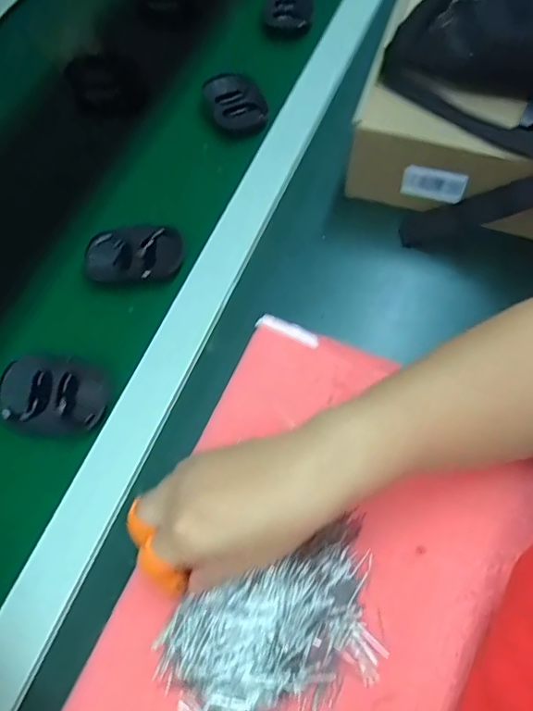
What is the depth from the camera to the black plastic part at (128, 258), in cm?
47.6
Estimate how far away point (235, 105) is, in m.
0.550
